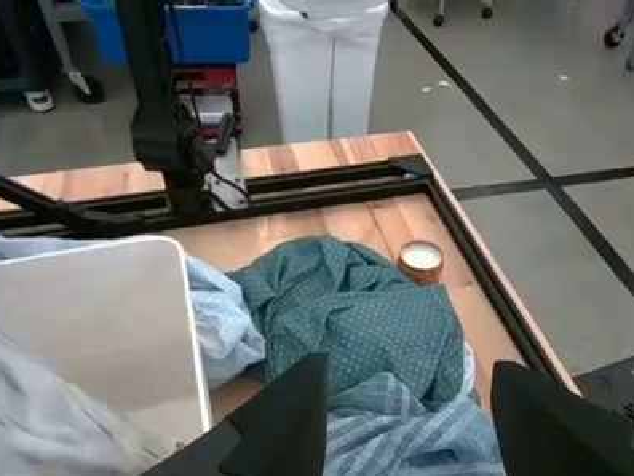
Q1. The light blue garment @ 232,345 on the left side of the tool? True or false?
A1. True.

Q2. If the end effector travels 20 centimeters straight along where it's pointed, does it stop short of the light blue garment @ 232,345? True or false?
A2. True.

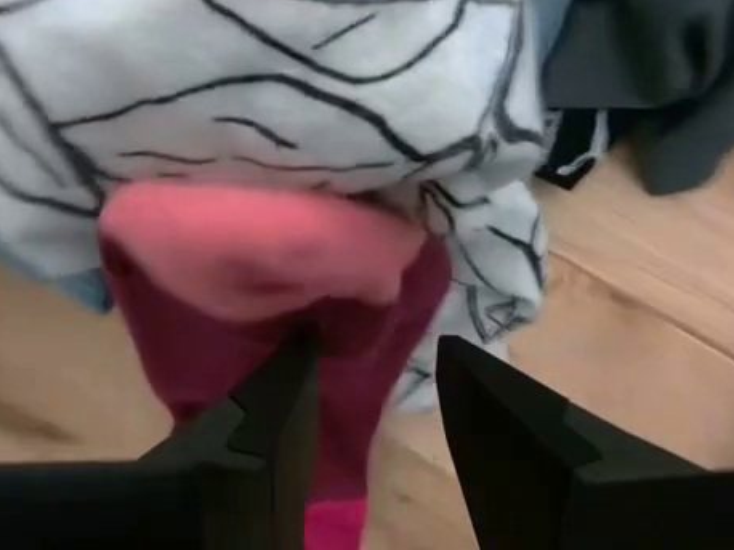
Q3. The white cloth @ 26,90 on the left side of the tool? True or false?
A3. True.

